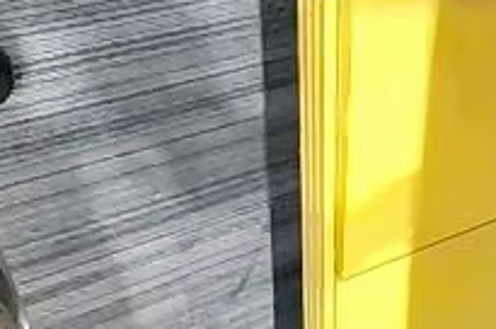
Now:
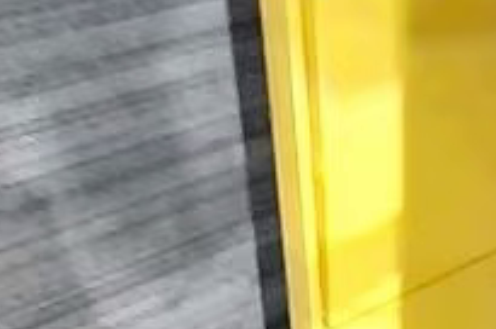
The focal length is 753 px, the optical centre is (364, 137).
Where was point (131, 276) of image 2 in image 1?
[147, 216]
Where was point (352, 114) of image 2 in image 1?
[378, 72]
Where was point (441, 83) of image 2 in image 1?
[468, 47]
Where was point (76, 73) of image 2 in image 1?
[104, 12]
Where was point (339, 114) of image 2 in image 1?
[366, 72]
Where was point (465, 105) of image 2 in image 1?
[490, 70]
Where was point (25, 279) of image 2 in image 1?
[43, 212]
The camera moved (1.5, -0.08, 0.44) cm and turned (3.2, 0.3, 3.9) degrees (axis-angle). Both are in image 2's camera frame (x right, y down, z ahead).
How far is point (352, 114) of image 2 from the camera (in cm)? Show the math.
Same point in image 1: (378, 72)
Lens distortion: small
Corrected for the turn = (378, 72) rotated by (-3.2, -0.3, -3.9) degrees = (371, 114)
Disparity in x = 371 − 352 = 19 px
Pixels from centre = 371 − 364 = 7 px
Depth = (focal length × move right − pixels from centre × move ahead) ÷ disparity = (753 × 1.5 − 7 × 0.44) ÷ 19 = (1129.5 − 3.08) ÷ 19 = 1126.42 ÷ 19 = 59.3 cm
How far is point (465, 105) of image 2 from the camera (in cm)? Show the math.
Same point in image 1: (490, 70)
Lens distortion: small
Corrected for the turn = (490, 70) rotated by (-3.2, -0.3, -3.9) degrees = (482, 104)
Disparity in x = 482 − 465 = 17 px
Pixels from centre = 482 − 364 = 118 px
Depth = (focal length × move right − pixels from centre × move ahead) ÷ disparity = (753 × 1.5 − 118 × 0.44) ÷ 17 = (1129.5 − 51.92) ÷ 17 = 1077.58 ÷ 17 = 63.4 cm
